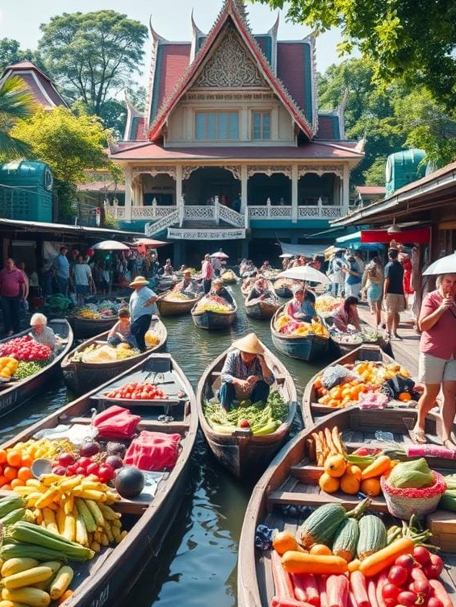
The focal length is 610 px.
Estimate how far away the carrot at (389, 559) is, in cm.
377.9
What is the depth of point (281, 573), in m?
3.721
